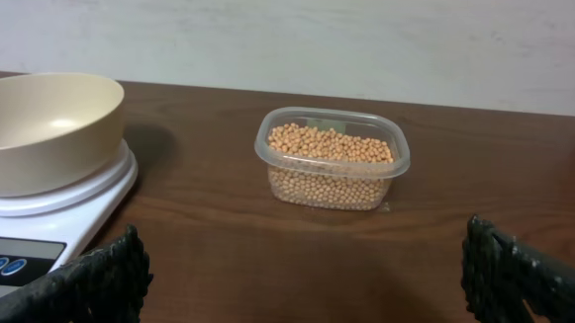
- If I push the bowl at pixel (53, 112) from its left side, will it move toward the centre or away from the centre of the photo?
- toward the centre
- After turning this image 90 degrees to the right, is the bowl at pixel (53, 112) in the bottom or top half?
- top
